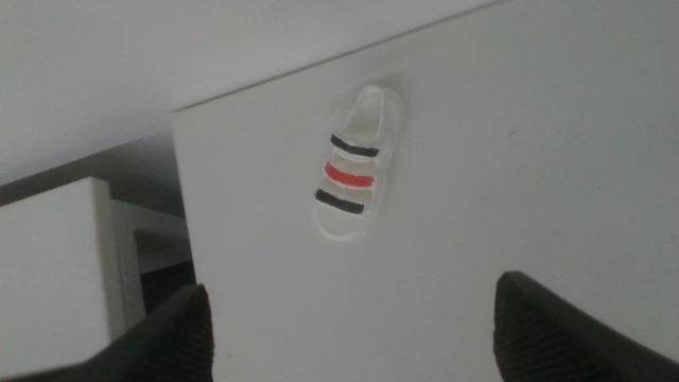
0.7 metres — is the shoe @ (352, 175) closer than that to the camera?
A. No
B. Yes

B. Yes

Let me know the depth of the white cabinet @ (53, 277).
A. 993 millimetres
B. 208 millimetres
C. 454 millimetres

C. 454 millimetres

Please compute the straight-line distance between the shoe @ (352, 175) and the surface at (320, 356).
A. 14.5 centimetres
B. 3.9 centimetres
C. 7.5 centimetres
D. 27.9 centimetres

A. 14.5 centimetres

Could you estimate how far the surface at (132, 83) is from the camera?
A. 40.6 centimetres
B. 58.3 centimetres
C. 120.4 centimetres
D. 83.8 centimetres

A. 40.6 centimetres

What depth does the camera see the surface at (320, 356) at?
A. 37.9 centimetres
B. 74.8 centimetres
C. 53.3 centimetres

A. 37.9 centimetres

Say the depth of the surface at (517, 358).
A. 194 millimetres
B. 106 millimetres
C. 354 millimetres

B. 106 millimetres

